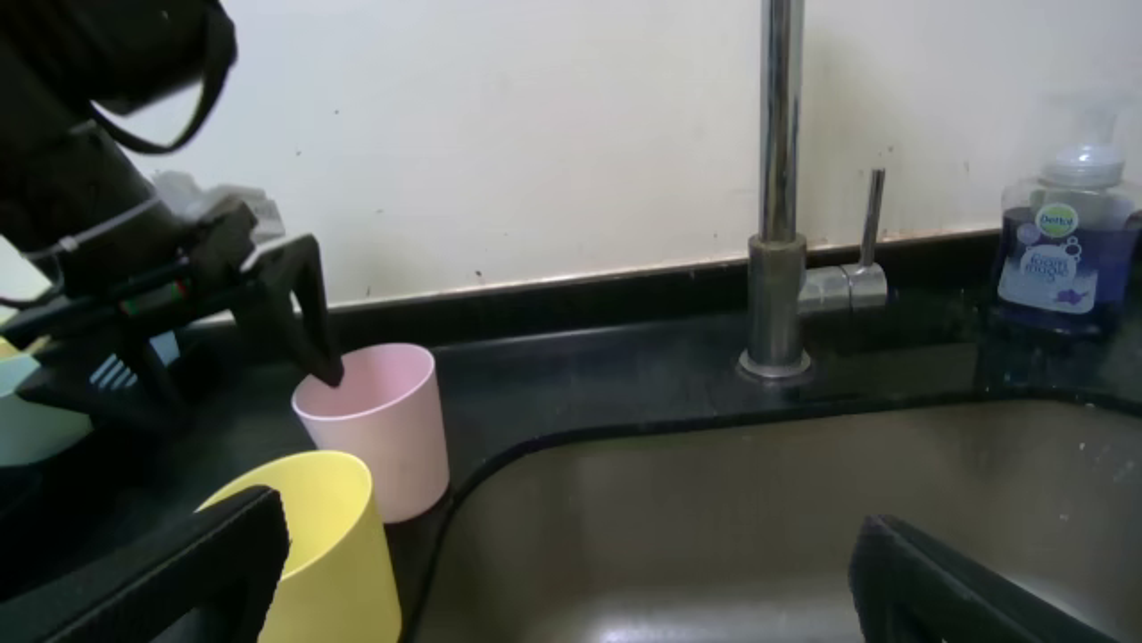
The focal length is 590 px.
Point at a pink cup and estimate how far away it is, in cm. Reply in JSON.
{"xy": [370, 418], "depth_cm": 29.3}
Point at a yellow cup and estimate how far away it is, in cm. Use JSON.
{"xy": [334, 597], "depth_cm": 21.3}
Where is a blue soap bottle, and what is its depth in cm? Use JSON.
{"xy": [1073, 220], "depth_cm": 38.6}
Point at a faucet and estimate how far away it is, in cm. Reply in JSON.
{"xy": [791, 292], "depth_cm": 38.8}
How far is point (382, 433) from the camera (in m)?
0.30
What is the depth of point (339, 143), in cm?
46.4
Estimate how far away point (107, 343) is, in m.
0.26
